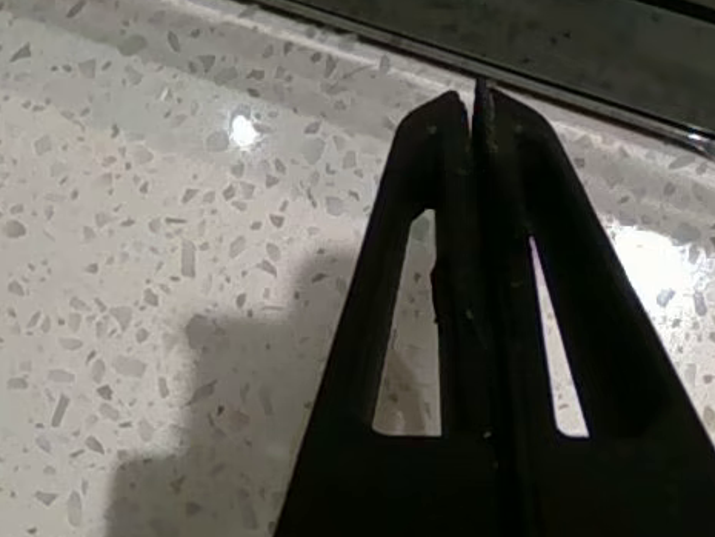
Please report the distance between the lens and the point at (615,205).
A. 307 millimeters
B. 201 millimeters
B
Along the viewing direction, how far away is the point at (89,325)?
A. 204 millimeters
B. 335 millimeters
A
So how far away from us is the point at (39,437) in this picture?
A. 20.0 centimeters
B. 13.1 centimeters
A
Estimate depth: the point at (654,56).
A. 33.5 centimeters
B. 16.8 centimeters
B
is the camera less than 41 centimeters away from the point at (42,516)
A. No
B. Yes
B
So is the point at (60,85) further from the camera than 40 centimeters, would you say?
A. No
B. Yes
A
